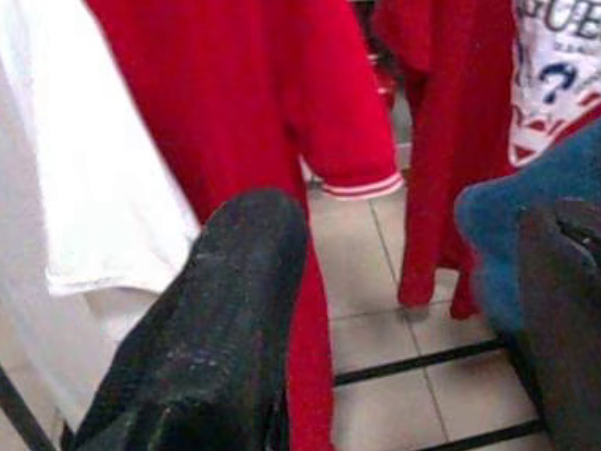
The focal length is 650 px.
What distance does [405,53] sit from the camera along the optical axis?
0.67m

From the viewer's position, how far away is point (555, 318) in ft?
0.28

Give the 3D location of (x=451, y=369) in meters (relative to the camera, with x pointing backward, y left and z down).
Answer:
(-0.994, -0.232, 0.220)

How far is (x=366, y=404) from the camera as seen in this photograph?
38.41 inches

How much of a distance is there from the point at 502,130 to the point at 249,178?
1.044ft

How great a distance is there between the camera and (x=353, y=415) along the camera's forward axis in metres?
0.97

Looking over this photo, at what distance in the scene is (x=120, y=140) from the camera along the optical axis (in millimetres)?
405

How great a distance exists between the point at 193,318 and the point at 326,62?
35.4 cm

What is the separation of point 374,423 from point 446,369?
0.461 feet

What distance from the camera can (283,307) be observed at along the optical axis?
0.264 ft

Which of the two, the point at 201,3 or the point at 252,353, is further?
the point at 201,3

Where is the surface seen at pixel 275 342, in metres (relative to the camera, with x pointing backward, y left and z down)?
(-0.075, 0.003, 0.013)

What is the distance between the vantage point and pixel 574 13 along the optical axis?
0.53 m

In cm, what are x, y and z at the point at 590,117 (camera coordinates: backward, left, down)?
(-56.8, -26.7, -9.8)

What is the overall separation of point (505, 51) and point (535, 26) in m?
0.06

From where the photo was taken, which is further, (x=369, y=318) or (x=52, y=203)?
(x=369, y=318)

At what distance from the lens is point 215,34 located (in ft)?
1.38

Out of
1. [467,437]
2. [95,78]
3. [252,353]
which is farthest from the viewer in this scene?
[467,437]

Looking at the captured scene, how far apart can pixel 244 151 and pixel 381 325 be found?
663 millimetres

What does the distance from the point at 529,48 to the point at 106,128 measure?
15.11 inches

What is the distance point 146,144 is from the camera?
1.331ft

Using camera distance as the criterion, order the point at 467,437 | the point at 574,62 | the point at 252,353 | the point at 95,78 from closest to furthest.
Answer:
the point at 252,353
the point at 95,78
the point at 574,62
the point at 467,437

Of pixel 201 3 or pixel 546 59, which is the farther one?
pixel 546 59
